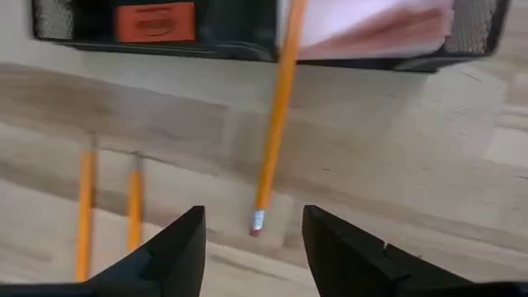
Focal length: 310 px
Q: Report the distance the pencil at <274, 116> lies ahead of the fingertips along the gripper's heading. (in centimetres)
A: Roughly 7.9 cm
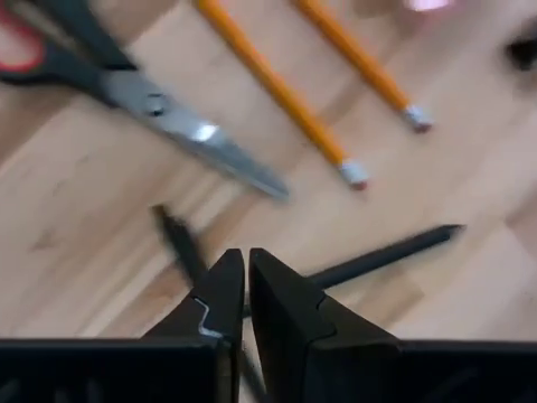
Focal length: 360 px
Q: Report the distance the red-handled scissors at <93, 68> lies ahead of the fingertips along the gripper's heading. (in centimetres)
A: Roughly 7.4 cm
